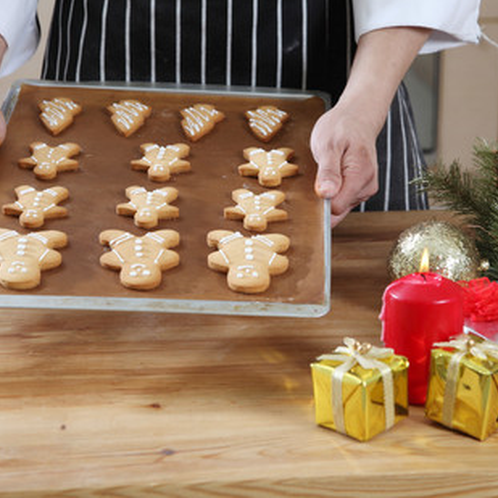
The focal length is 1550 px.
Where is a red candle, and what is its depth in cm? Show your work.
Location: (421, 323)
Opposite edges: (410, 402), (427, 273)
Size in the image = √((427 - 410)² + (402 - 273)²) = 130 px
True size ≈ 12.4 cm
Distance = focal length · true size / size in the image = 1550 · 12.4 / 130 = 147.8 cm
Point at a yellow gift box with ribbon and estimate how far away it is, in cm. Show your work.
Location: (474, 385)
Opposite edges: (461, 431), (485, 340)
Size in the image = √((485 - 461)² + (431 - 340)²) = 94 px
True size ≈ 8.5 cm
Distance = focal length · true size / size in the image = 1550 · 8.5 / 94 = 140.2 cm
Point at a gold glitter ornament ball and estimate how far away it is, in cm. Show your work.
Location: (440, 252)
Opposite edges: (394, 249), (485, 263)
Size in the image = √((485 - 394)² + (263 - 249)²) = 92 px
True size ≈ 9.9 cm
Distance = focal length · true size / size in the image = 1550 · 9.9 / 92 = 166.8 cm
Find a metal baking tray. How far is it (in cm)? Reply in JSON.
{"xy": [112, 187], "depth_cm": 173.7}
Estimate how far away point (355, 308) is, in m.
1.658
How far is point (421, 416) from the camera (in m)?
1.458
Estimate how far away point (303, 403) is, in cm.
147.7
